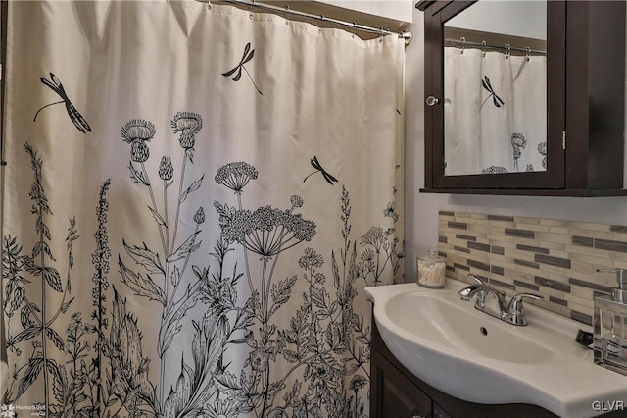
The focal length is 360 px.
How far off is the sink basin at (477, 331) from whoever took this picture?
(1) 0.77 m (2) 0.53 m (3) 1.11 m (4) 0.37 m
(1) 0.77 m
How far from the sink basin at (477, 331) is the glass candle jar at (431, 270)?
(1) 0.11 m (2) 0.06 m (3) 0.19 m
(3) 0.19 m
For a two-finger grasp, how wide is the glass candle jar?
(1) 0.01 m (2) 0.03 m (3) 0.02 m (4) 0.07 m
(4) 0.07 m
